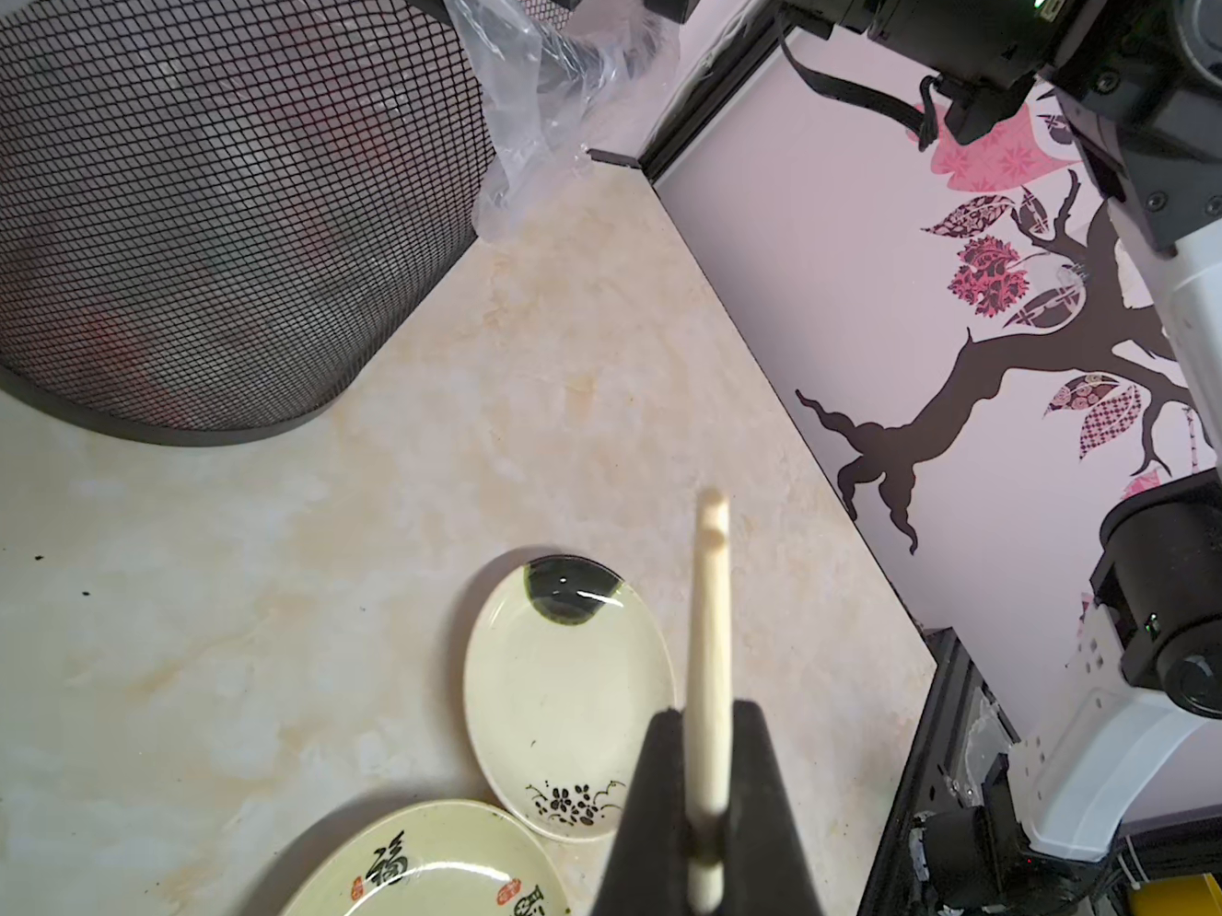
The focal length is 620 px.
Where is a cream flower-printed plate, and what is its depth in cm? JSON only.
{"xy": [567, 656], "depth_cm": 39.3}
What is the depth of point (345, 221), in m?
0.219
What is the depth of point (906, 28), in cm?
19.1
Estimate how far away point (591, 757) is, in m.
0.372
